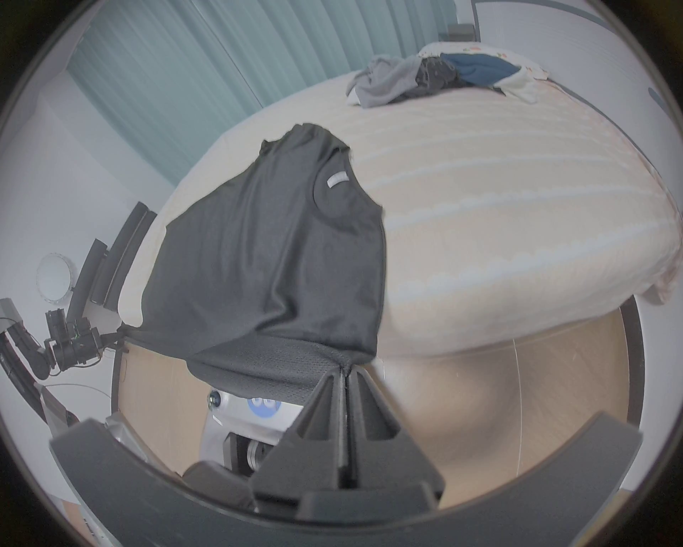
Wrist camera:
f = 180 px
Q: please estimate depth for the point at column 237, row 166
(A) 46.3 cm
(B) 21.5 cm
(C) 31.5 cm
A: (A) 46.3 cm
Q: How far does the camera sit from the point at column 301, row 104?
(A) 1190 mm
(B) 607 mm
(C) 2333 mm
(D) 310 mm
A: (B) 607 mm
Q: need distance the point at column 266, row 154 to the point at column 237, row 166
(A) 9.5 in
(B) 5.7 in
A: (B) 5.7 in
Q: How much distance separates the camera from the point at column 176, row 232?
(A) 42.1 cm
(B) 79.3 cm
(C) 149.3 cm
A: (A) 42.1 cm
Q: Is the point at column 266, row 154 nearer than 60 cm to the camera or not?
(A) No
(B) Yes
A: (B) Yes
